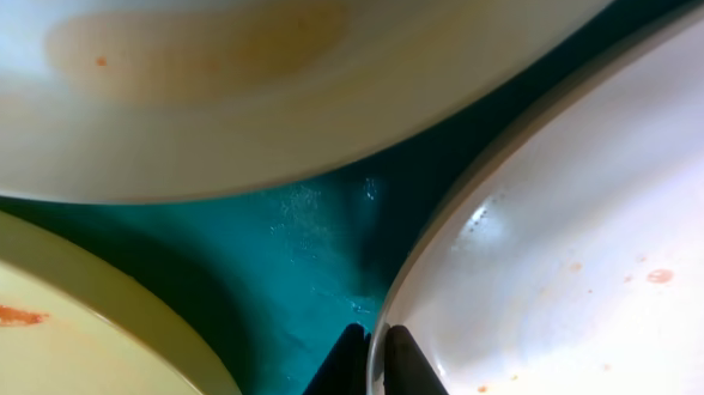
In the gripper's forward direction, the gap from the tips to the yellow plate at (102,358) measures 0.011 meters.
Along the gripper's pointing direction, the white plate at (572,298) lies ahead of the fingertips by 0.013 meters.
To grasp the yellow plate at (102,358), the jaws have to slide left.
The side of the gripper that the white plate at (572,298) is on is the right.
